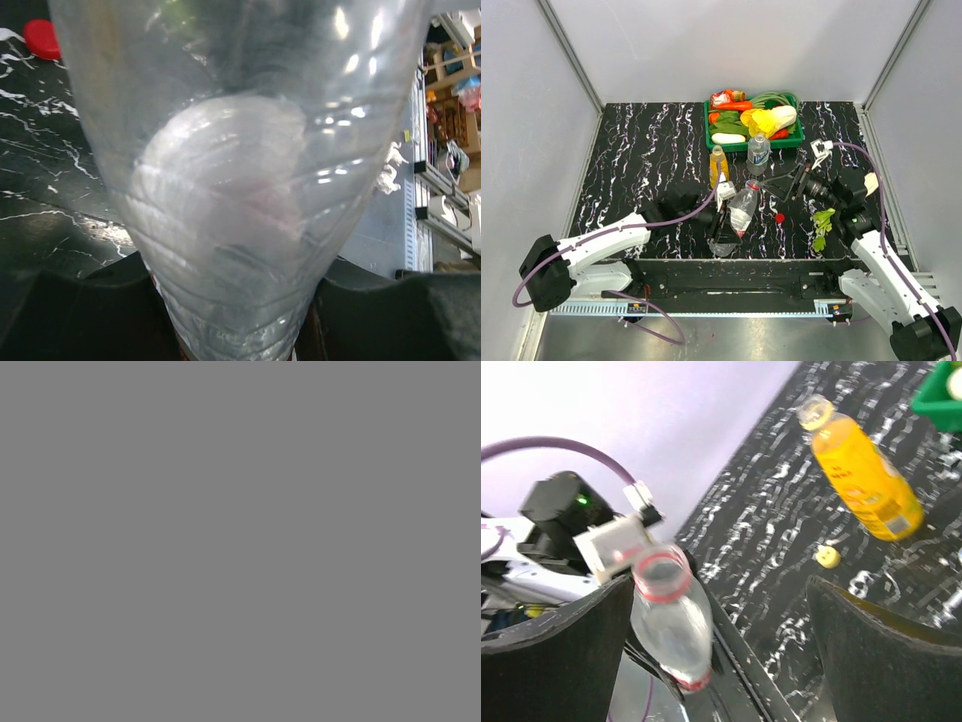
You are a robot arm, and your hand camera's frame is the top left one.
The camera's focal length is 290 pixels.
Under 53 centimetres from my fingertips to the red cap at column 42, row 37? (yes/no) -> Yes
